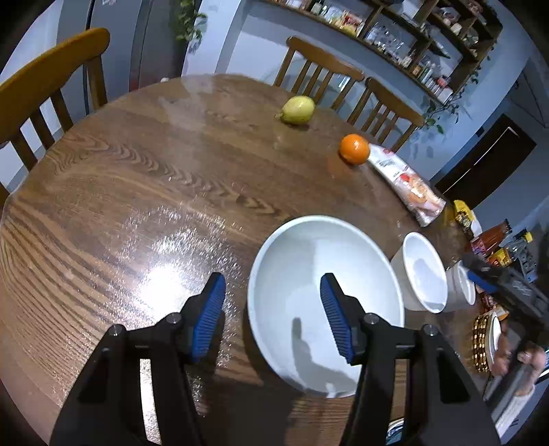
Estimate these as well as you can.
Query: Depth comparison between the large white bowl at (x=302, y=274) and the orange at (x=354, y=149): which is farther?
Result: orange
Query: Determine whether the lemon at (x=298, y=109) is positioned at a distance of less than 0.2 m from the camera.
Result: No
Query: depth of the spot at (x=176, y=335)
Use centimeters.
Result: 6.9
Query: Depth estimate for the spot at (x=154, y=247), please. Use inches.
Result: 6.3
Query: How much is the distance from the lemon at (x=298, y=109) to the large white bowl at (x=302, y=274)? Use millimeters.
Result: 290
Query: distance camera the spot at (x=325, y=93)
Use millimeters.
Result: 1083
